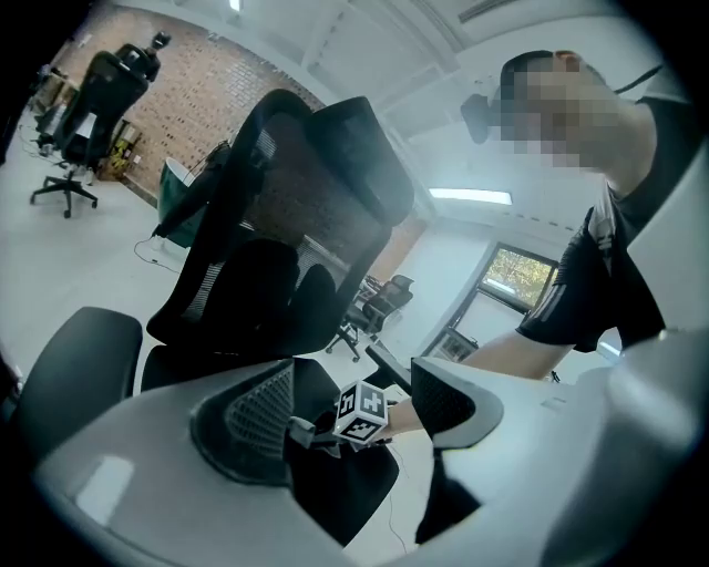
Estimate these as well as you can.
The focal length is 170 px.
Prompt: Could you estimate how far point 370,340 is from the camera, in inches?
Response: 110.1 inches

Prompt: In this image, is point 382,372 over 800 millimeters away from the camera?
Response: no

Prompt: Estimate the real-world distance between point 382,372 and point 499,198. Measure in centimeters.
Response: 213.7 centimeters

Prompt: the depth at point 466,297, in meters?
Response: 2.320 meters

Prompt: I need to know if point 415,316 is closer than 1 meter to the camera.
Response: no

